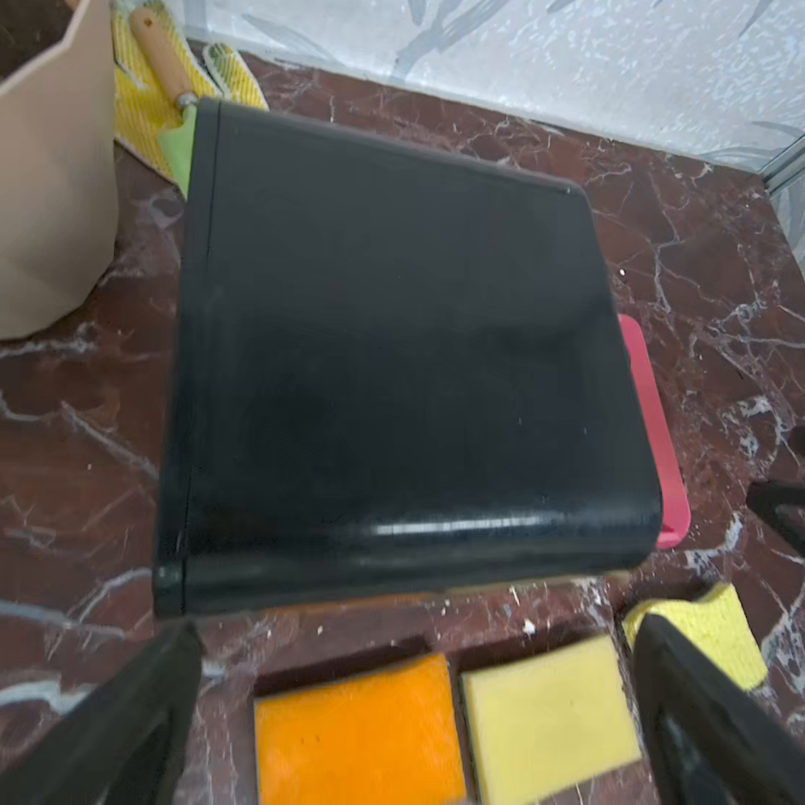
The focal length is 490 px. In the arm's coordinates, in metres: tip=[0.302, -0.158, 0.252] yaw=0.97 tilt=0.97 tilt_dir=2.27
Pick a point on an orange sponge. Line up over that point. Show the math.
Orange sponge: pixel (356, 739)
Spot straight below the gripper: (272, 626)
Error right in the picture: about 0.050 m
Error up in the picture: about -0.054 m
Picture right, in the arm's axes = (cos(yaw), sin(yaw)) = (cos(0.97), sin(0.97)) = (0.565, 0.825)
Picture up, in the arm's axes = (-sin(yaw), cos(yaw)) = (-0.825, 0.565)
Move = error right * picture right + error up * picture up = 0.050 * (0.565, 0.825) + (-0.054) * (-0.825, 0.565) = (0.073, 0.011) m
Target = tip + move = (0.302, -0.158) + (0.073, 0.011) = (0.375, -0.147) m
Distance to move = sqrt(0.073^2 + 0.011^2) = 0.074 m
Lined up before moving (within 0.02 m)? 0.074 >= 0.02, so no
